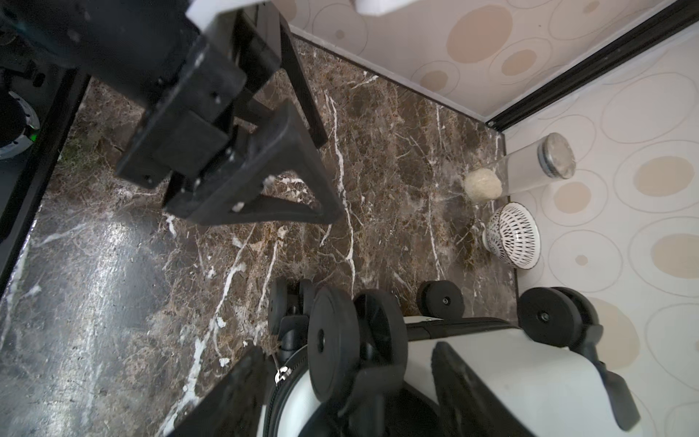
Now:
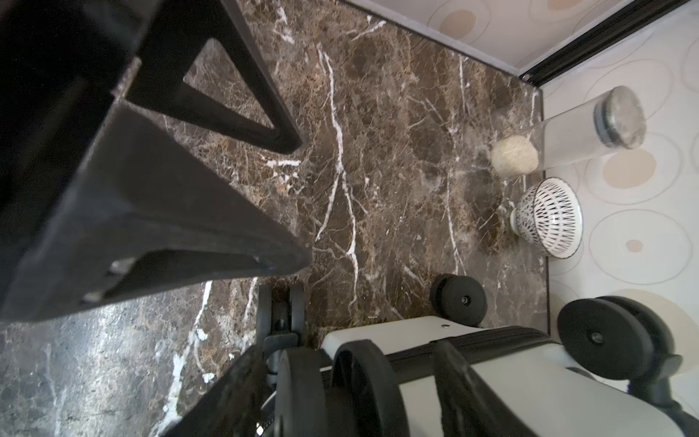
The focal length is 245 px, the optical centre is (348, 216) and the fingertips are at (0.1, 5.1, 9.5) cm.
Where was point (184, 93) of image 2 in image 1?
[252, 104]
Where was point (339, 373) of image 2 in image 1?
[361, 306]
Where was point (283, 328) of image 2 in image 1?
[295, 313]
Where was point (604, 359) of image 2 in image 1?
[550, 332]
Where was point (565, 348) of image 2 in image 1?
[524, 330]
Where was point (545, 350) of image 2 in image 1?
[508, 331]
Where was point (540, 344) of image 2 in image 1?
[505, 327]
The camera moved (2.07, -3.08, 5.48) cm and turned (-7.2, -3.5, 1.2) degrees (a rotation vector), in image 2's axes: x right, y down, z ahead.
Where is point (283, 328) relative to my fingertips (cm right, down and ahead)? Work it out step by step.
Same point in image 1: (295, 313)
Lens distortion: small
Without the rotation = (295, 313) rotated by (7.2, 3.5, -1.2) degrees = (314, 279)
Parallax in y = 279 - 328 = -49 px
Pixels from centre = 279 - 216 = 63 px
Depth = (focal length · move down - pixels from centre · move ahead) / parallax = (245 · (-3.08) - 63 · 5.48) / (-49) = (-754.6 - 345.24) / (-49) = -1099.84 / (-49) = 22.4 cm
Right of the camera ≈ -6.0 cm
Down from the camera ≈ 9.6 cm
Offset = (right, down, depth) - fingertips = (-6.0, 9.6, 22.4) - (0.1, 5.1, 9.5) = (-6.1, 4.5, 12.9) cm
Would closing now pinch that exact spot? no
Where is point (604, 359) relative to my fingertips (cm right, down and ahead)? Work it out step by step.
Same point in image 1: (550, 332)
Lens distortion: small
Without the rotation = (550, 332) rotated by (7.2, 3.5, -1.2) degrees = (567, 297)
Parallax in y = 297 - 359 = -62 px
Pixels from centre = 297 - 216 = 81 px
Depth = (focal length · move down - pixels from centre · move ahead) / parallax = (245 · (-3.08) - 81 · 5.48) / (-62) = (-754.6 - 443.88) / (-62) = -1198.48 / (-62) = 19.3 cm
Right of the camera ≈ 20.3 cm
Down from the camera ≈ 10.5 cm
Offset = (right, down, depth) - fingertips = (20.3, 10.5, 19.3) - (0.1, 5.1, 9.5) = (20.2, 5.4, 9.8) cm
Would closing now pinch that exact spot? no
